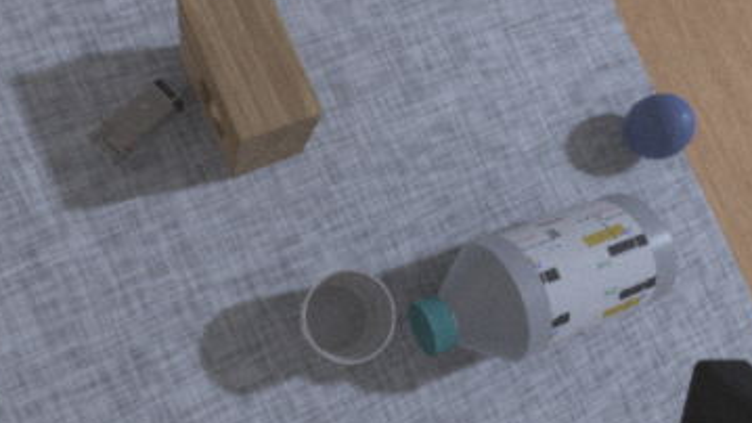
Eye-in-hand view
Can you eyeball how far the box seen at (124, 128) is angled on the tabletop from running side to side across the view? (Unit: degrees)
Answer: 47°
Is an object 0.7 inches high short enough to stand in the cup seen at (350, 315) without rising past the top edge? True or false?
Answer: True
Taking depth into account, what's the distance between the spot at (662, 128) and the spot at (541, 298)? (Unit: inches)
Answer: 6.2 inches
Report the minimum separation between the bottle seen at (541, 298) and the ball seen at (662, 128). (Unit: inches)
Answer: 2.1 inches
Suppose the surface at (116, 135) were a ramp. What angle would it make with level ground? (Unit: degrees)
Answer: 0°
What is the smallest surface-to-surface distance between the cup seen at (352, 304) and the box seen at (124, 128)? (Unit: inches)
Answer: 4.8 inches
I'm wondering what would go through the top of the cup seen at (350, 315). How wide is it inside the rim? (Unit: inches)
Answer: 1.8 inches
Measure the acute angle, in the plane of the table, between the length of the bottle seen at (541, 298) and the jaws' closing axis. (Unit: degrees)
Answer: 20°
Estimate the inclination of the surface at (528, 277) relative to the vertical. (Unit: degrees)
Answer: 76°
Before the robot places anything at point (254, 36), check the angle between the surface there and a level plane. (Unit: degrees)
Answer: 0°
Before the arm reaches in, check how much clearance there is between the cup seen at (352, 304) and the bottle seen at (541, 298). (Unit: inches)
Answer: 0.5 inches
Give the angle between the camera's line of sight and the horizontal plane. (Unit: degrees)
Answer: 70°
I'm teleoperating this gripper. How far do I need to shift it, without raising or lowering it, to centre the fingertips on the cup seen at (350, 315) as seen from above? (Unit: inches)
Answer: 2.2 inches
